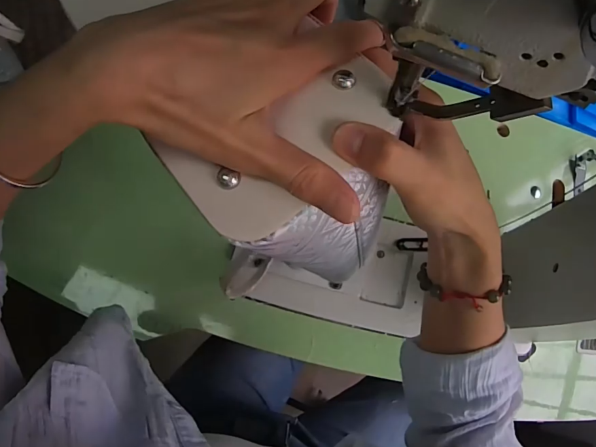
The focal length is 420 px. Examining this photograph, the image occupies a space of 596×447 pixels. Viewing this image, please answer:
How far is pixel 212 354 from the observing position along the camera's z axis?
66.1cm

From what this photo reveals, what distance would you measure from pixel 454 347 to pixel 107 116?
0.267m

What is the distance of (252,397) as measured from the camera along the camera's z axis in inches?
23.46

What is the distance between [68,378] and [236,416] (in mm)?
326

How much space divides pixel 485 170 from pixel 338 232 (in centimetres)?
57.9

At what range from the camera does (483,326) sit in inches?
10.55

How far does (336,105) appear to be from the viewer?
202 mm

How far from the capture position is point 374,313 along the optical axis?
63.2cm

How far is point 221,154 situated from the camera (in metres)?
0.179

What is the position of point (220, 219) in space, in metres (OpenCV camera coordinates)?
(-0.037, -0.002, 0.201)

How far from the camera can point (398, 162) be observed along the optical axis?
18.9 centimetres

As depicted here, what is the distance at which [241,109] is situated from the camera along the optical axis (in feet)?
0.580

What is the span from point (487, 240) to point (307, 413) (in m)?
0.576

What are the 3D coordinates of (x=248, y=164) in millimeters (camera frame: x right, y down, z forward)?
(-21, -25, 180)

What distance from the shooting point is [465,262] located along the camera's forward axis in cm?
25.3

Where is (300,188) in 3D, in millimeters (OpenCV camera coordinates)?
(1, -15, 181)
